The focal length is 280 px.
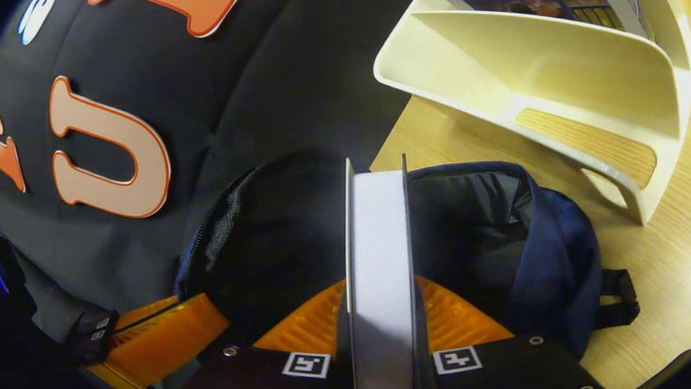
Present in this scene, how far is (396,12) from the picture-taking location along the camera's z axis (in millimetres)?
368

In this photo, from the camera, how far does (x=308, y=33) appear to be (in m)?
0.360

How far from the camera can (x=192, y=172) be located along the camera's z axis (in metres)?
0.432

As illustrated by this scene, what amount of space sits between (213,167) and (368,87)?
1.043 ft

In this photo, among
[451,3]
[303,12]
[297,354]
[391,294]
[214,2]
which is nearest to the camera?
[297,354]

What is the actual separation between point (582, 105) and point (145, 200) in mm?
688

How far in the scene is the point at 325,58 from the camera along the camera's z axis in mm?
396

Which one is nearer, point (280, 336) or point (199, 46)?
point (280, 336)

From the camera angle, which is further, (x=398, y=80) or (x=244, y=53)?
(x=244, y=53)

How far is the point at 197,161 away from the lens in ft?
1.388

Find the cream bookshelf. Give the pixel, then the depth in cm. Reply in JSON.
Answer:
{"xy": [556, 65], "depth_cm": 15.5}

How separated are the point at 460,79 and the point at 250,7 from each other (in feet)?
1.058

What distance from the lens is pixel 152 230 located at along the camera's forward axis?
471mm

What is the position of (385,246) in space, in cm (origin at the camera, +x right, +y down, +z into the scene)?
(2.0, 3.1, 13.8)

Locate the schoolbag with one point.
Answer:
(505, 227)

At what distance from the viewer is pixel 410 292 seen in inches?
4.83

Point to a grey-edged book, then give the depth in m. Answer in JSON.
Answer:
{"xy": [381, 253], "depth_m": 0.136}

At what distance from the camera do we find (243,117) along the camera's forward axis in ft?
1.337

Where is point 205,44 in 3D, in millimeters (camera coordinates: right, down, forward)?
(-216, -241, 309)

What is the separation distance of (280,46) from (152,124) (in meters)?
0.253
